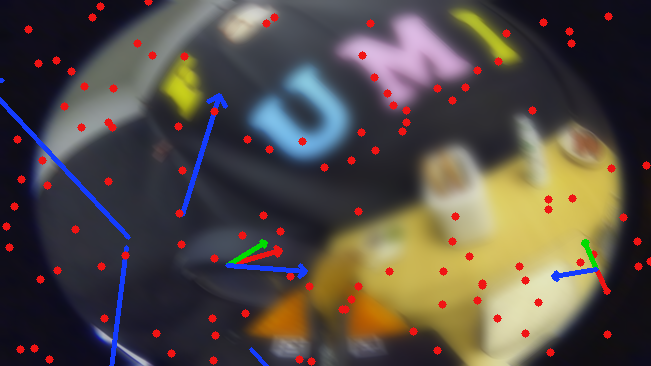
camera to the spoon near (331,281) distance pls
10.8 cm

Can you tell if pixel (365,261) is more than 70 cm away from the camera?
no

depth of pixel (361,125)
59.4 cm

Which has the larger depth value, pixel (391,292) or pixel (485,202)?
pixel (391,292)

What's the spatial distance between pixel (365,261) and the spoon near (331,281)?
47.0 cm

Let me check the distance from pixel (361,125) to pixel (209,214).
78.6 cm

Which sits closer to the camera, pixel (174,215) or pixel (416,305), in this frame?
pixel (416,305)

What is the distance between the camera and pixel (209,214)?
80.7 cm

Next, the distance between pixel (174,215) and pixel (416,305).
110.6 cm

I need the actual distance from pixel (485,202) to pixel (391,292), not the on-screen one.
31.2 cm

